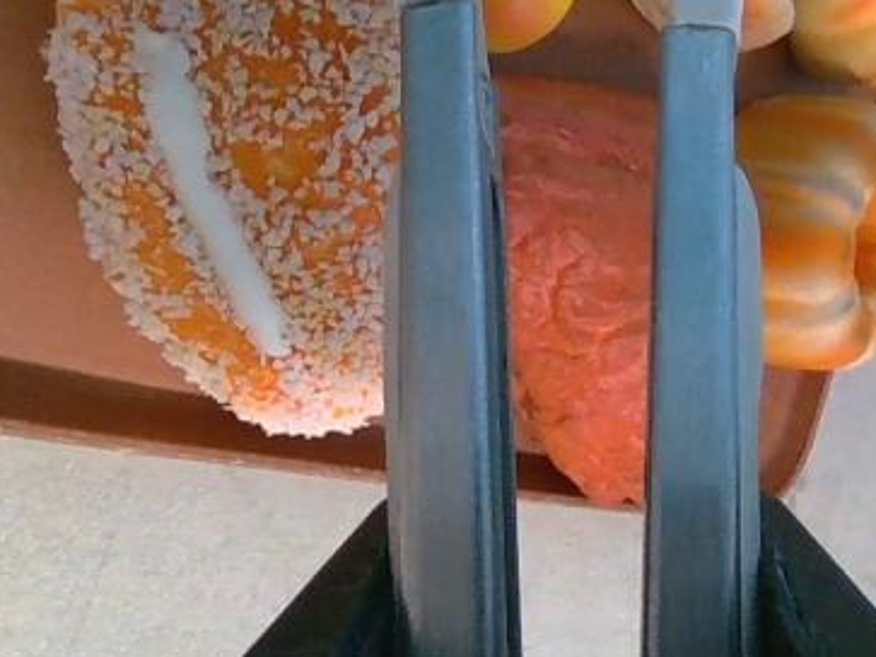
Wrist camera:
> Suppose the seeded oval loaf at (228, 216) stays put and the reddish loaf at (577, 276) is blown away from it. Would the reddish loaf at (577, 276) drift to the right in the photo?
A: yes
B: no
A
> Placing cropped thumbnails of the reddish loaf at (577, 276) and the seeded oval loaf at (228, 216) side by side in their original left-to-right order, which would be at the left end, the reddish loaf at (577, 276) or the seeded oval loaf at (228, 216)?
A: the reddish loaf
B: the seeded oval loaf
B
> Advising a photographer using on-camera flash on two matching objects: which risks being underexposed, the seeded oval loaf at (228, 216) or the reddish loaf at (577, 276)?
A: the seeded oval loaf
B: the reddish loaf
B
